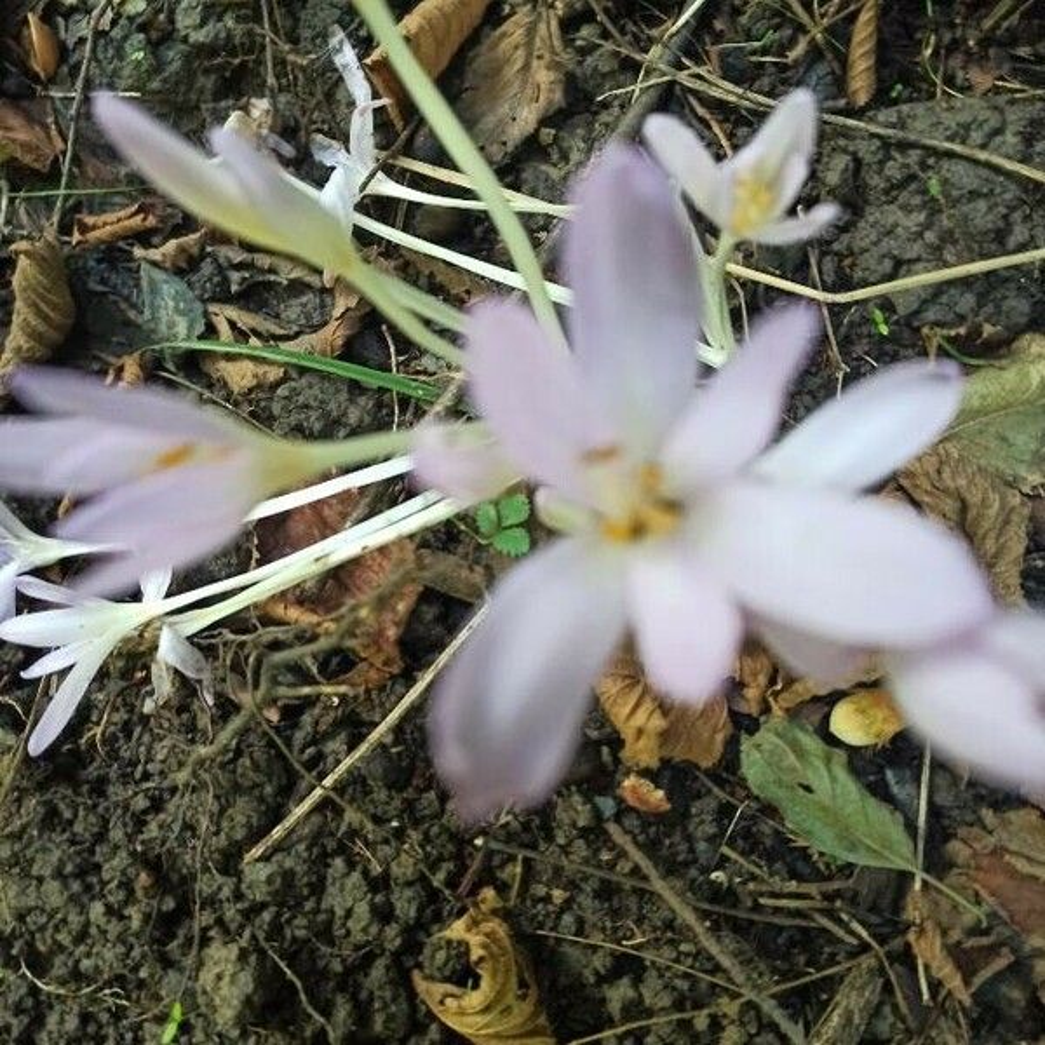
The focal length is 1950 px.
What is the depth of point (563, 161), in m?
0.532
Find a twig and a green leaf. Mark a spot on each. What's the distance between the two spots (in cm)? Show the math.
Twig: pixel (706, 936), depth: about 45.1 cm
Green leaf: pixel (307, 364), depth: about 50.6 cm
Difference in the image plane: about 16.8 cm
Depth difference = 50.6 - 45.1 = 5.5 cm
Distance = sqrt(difference in the image plane^2 + depth difference^2) = sqrt(16.8^2 + 5.5^2) = 17.7 cm
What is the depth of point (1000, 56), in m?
0.517
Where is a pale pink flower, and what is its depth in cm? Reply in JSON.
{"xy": [673, 500], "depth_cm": 30.2}
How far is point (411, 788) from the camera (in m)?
0.479
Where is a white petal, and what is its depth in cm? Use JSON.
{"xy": [525, 681], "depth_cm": 28.5}
